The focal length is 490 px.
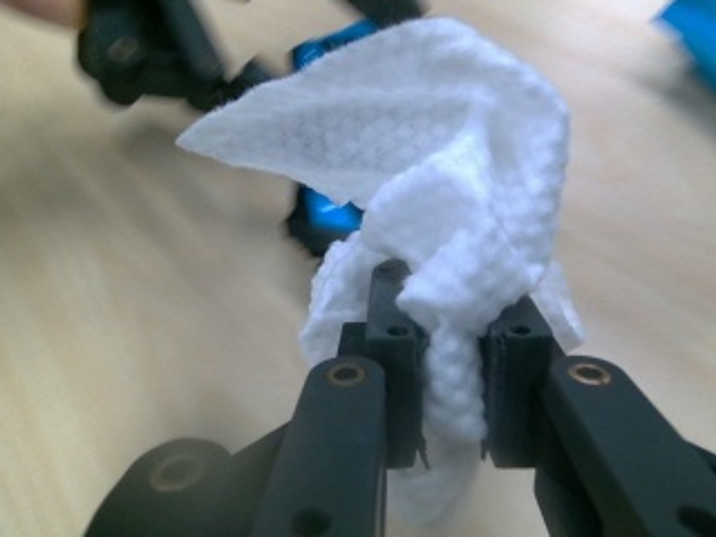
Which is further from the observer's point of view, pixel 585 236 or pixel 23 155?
pixel 23 155

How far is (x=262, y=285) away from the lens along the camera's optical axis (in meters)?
0.19

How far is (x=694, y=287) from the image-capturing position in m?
0.15

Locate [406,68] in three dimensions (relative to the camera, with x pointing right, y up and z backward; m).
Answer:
(0.011, 0.044, -0.107)

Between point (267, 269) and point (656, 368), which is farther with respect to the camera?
point (267, 269)

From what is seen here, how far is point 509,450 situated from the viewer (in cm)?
7.0

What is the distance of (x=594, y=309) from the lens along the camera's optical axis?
0.15 metres

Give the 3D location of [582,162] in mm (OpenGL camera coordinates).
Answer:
(89, 42, -186)

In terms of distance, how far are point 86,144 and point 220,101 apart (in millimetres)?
140

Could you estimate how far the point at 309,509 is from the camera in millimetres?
45

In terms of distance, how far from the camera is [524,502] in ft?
0.42

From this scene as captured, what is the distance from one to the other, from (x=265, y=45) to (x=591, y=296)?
0.22 m

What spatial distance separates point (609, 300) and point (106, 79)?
0.17 m

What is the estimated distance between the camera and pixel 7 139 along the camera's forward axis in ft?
0.89

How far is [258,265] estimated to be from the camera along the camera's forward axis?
0.19 m

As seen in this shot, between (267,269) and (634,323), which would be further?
(267,269)

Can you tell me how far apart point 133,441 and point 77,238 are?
0.335 ft

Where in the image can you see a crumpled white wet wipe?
(426, 144)
